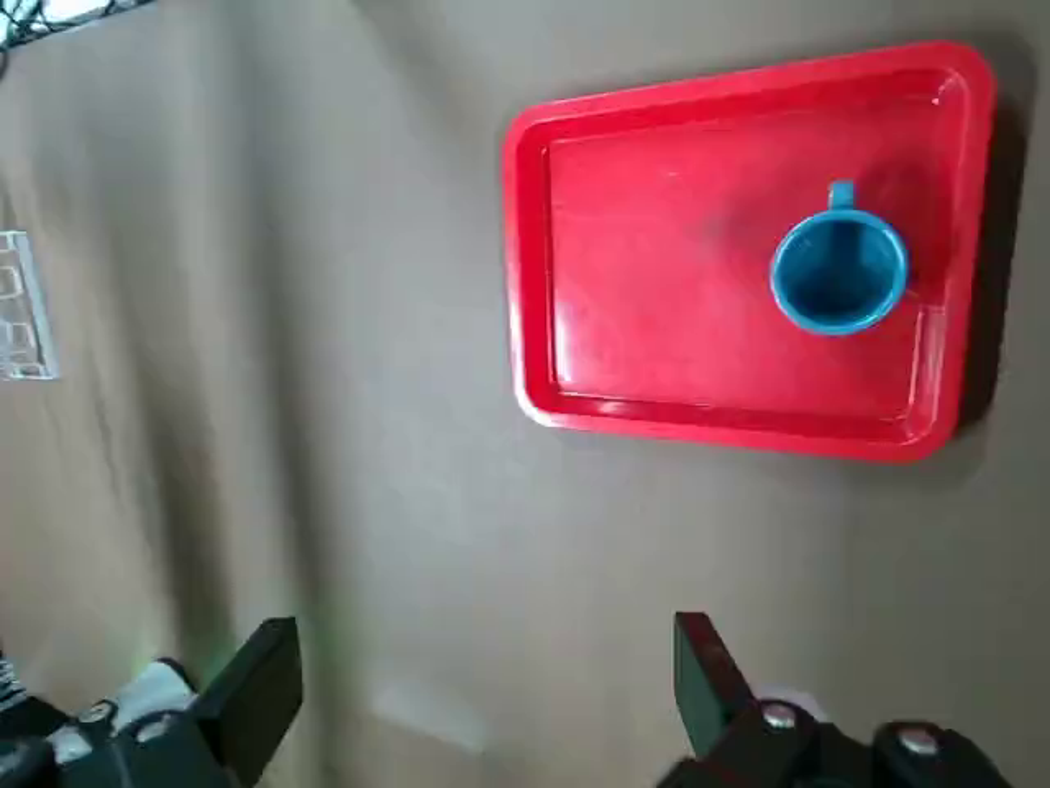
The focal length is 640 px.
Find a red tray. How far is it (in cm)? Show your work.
Location: (653, 197)
Edges: (506, 209), (973, 258)
Span in pixels = sqrt((973 - 506)^2 + (258 - 209)^2) = 470 px
True span: about 33.1 cm
Distance = focal length * true span / span in pixels = 640 * 33.1 / 470 = 45.1 cm
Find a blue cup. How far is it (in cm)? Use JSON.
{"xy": [840, 266], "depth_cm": 44.3}
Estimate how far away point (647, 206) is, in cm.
50.4
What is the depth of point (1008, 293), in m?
0.407
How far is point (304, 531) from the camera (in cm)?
79.7
